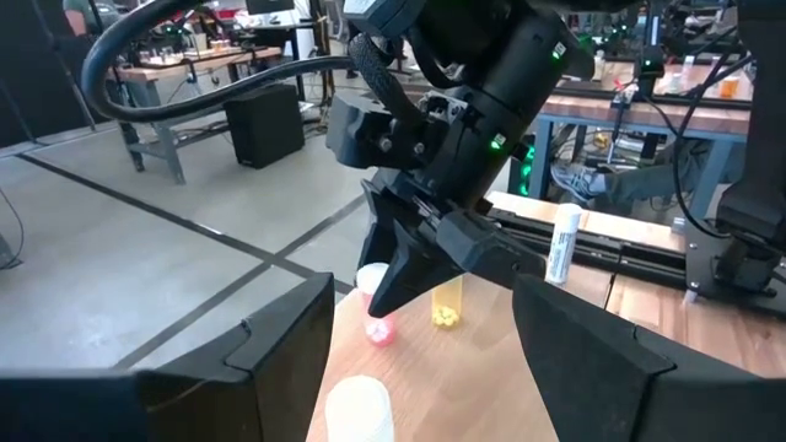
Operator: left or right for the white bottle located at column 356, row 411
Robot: left
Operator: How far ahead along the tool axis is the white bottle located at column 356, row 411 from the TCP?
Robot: 0.050 m
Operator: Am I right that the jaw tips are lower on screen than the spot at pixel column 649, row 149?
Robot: yes
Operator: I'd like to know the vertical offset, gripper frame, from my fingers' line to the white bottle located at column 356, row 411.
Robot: down: 0.092 m
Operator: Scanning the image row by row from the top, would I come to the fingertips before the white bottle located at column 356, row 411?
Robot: yes
